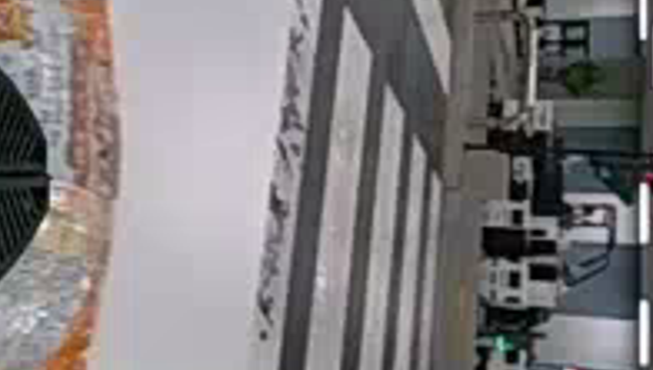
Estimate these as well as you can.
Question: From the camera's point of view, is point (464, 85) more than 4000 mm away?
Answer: Yes.

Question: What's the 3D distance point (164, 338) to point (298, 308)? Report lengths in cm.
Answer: 255.7 cm.

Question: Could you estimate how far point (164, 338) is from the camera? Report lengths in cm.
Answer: 41.5 cm.

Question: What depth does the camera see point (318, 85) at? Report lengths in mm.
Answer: 3094 mm.

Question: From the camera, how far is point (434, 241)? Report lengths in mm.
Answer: 6239 mm.

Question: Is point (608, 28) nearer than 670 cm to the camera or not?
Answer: No.

